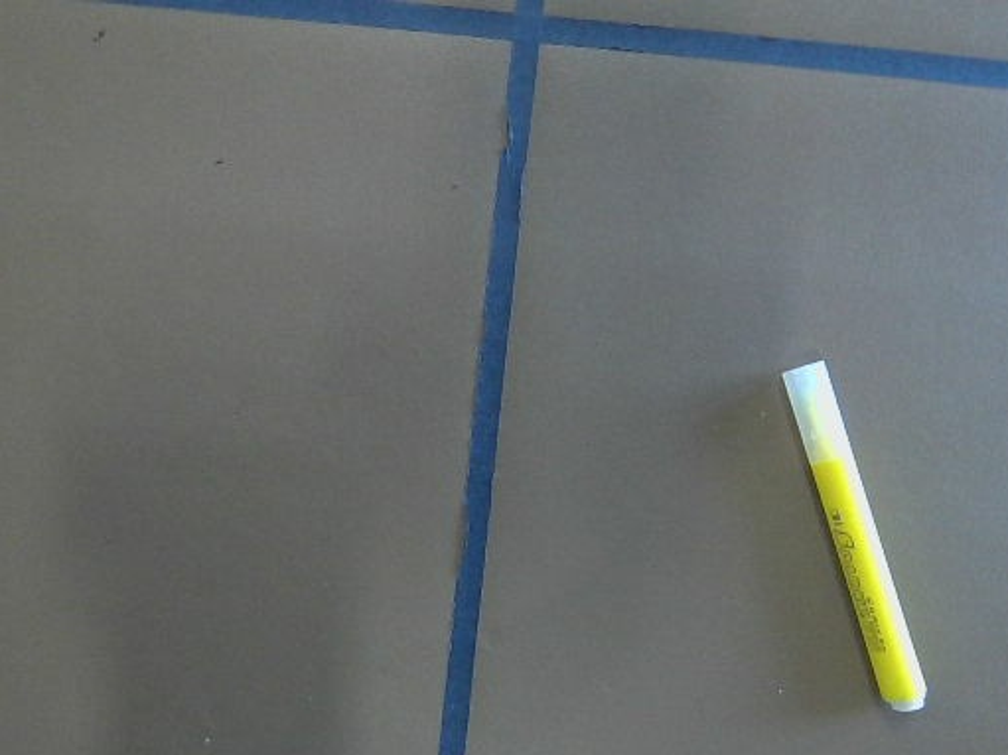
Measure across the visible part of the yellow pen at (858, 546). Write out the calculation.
Real size ~ 13.1 cm
Edges: (802, 366), (909, 711)
Size in the image = sqrt((909 - 802)**2 + (711 - 366)**2) = 361 px
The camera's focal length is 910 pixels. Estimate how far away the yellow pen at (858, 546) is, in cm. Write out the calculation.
Distance = focal length * real size / size in the image = 910 * 13.1 / 361 = 33.0 cm
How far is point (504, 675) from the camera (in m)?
0.343
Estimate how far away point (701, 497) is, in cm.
34.0
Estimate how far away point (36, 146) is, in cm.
34.1
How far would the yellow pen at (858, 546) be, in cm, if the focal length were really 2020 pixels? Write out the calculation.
Distance = focal length * real size / size in the image = 2020 * 13.1 / 361 = 73.3 cm
